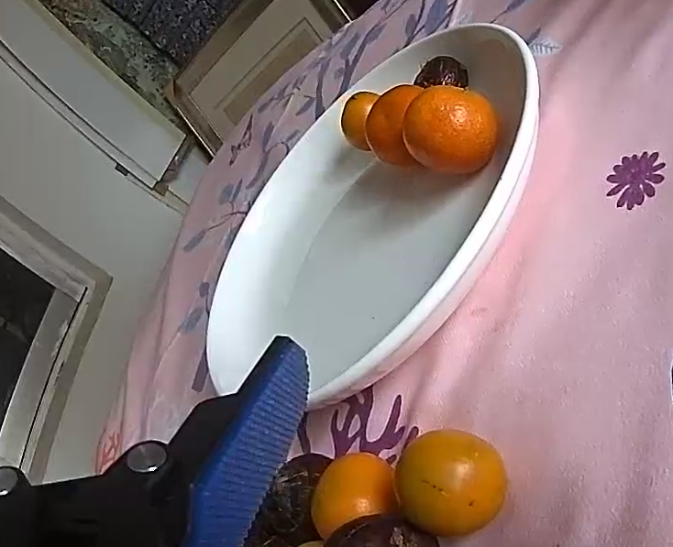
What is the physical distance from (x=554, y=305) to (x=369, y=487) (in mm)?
97

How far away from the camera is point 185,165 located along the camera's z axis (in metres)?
1.65

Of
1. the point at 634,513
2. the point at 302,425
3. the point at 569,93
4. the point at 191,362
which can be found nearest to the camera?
the point at 634,513

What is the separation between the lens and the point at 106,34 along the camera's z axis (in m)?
1.52

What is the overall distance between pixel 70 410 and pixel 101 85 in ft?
2.90

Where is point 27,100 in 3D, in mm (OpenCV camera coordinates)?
(-894, -424, 1357)

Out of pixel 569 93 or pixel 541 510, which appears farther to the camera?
pixel 569 93

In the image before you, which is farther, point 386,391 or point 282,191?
point 282,191

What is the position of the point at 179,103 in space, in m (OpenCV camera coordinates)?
(-0.480, -0.472, 1.566)

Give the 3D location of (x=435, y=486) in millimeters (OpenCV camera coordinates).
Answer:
(27, 67, 167)

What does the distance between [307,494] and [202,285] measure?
1.124 ft

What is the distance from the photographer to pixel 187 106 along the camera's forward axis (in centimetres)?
156.0

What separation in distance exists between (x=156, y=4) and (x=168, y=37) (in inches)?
4.58

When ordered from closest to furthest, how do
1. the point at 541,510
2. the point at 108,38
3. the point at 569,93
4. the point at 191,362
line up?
the point at 541,510, the point at 569,93, the point at 191,362, the point at 108,38

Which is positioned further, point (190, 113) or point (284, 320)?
point (190, 113)

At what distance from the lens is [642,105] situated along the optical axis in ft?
0.68

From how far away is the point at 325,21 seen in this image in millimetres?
1195

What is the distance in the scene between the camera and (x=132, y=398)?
1.736 feet

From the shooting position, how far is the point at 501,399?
0.20 meters

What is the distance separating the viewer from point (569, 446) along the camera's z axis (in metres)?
0.17

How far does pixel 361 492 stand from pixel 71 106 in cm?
154.2

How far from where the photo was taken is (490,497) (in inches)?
6.47

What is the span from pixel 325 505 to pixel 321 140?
0.921 ft
